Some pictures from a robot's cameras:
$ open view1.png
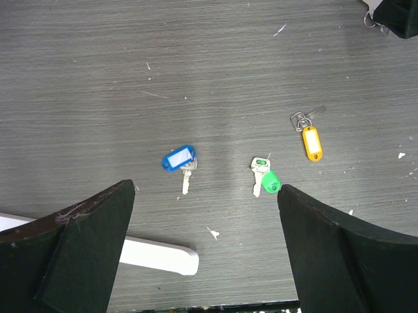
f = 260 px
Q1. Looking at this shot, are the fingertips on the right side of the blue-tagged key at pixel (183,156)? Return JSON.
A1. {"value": true}

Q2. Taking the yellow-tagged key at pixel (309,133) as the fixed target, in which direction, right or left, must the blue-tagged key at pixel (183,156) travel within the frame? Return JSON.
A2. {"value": "right"}

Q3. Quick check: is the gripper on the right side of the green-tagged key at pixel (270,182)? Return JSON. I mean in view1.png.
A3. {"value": false}

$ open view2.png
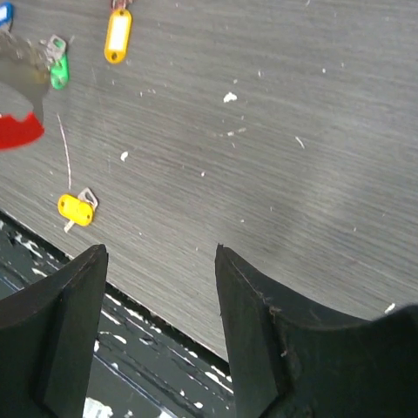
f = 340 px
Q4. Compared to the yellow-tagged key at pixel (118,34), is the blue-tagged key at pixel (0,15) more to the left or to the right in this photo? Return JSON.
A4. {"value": "left"}

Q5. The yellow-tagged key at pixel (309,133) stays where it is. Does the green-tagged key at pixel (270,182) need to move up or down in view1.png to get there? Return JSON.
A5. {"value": "up"}

